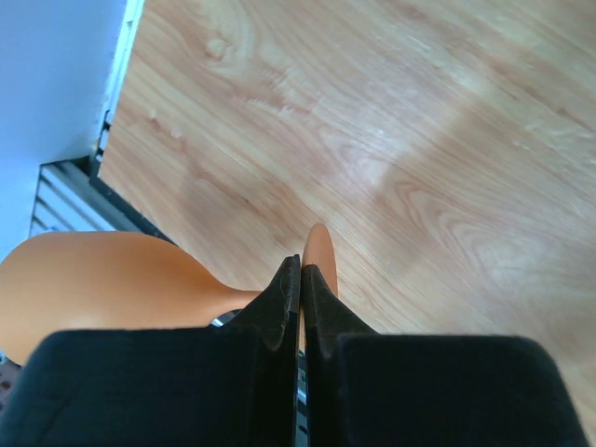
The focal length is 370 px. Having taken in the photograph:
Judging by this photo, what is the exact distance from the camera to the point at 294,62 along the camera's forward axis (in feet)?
0.754

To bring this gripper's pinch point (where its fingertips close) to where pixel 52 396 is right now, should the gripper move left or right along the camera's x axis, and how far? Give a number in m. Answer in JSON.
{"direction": "left", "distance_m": 0.021}

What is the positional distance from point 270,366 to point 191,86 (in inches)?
10.51

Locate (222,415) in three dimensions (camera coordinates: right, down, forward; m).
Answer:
(-0.007, 0.016, 0.030)

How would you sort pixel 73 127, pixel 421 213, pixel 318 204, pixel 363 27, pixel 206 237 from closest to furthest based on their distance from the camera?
pixel 363 27 → pixel 421 213 → pixel 318 204 → pixel 206 237 → pixel 73 127

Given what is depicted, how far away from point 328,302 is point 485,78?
16.2 cm

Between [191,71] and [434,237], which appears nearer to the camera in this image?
[434,237]

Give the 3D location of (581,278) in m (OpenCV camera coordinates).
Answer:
(0.159, 0.030, 0.206)

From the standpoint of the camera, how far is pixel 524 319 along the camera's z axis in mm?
226

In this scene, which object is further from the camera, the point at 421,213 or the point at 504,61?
the point at 421,213

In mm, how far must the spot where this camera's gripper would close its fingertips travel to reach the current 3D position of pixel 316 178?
115

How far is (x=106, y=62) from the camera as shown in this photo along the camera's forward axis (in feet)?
1.126

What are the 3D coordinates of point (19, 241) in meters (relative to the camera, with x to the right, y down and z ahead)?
(-0.330, 0.017, 0.416)

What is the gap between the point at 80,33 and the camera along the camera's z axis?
307mm

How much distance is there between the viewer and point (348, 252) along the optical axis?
26.1 cm

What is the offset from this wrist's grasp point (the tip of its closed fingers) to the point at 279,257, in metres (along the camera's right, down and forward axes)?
(-0.018, 0.006, 0.138)

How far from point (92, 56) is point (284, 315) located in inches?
13.88

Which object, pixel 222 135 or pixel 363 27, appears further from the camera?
pixel 222 135

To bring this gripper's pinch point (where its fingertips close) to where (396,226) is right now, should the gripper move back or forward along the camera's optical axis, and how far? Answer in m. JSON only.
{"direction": "forward", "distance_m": 0.090}

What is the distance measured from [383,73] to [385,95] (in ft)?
0.041

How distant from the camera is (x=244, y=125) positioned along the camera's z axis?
26.0cm

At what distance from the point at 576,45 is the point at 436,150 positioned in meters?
0.079

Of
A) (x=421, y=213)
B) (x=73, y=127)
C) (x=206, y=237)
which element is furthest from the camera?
(x=73, y=127)

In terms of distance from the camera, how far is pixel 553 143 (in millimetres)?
189

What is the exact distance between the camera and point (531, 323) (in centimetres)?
22.6

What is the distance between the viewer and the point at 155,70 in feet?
0.901

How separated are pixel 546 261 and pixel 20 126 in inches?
16.80
